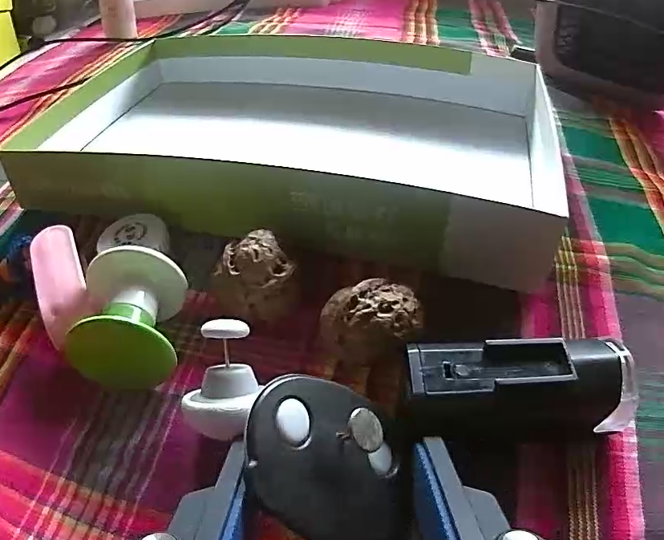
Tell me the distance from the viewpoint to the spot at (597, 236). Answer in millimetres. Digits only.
189
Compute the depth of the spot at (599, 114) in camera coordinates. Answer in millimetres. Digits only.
281
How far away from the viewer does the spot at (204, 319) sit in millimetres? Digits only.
160
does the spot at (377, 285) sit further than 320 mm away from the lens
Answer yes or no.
No
